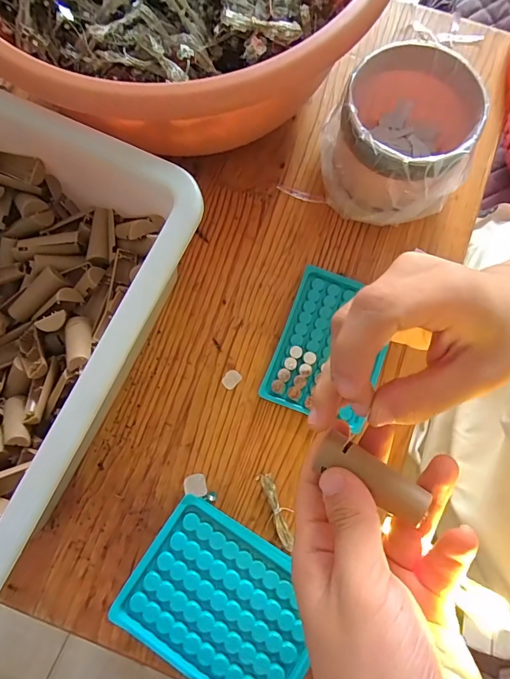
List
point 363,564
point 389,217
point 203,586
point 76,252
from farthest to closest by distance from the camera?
point 389,217, point 76,252, point 203,586, point 363,564

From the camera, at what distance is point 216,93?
26.6cm

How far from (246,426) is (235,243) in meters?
0.175

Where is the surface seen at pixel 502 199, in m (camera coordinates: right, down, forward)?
(0.320, -0.181, 0.520)

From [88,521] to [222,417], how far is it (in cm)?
14.2

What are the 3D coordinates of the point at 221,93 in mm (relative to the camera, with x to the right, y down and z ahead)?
(-22, -163, 267)

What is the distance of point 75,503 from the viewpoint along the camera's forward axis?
0.345 meters

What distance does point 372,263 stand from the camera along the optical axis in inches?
15.58

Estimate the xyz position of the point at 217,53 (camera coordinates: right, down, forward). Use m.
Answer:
(-0.032, -0.244, 0.344)

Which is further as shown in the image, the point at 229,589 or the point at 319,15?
the point at 319,15

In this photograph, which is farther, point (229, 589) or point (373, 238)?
point (373, 238)

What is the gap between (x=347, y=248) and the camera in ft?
1.287

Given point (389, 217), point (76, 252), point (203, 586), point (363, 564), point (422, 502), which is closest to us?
point (363, 564)

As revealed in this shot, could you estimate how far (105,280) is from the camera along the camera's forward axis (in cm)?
31.6

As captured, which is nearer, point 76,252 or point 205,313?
point 76,252

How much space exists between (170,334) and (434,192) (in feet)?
0.869

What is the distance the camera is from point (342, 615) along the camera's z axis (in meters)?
0.138

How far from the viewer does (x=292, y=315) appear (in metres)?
0.376

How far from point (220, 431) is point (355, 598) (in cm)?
22.9

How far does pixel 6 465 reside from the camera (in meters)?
0.273

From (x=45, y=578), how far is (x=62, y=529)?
0.039 metres

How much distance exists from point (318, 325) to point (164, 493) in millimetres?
201

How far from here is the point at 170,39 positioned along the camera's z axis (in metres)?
0.311
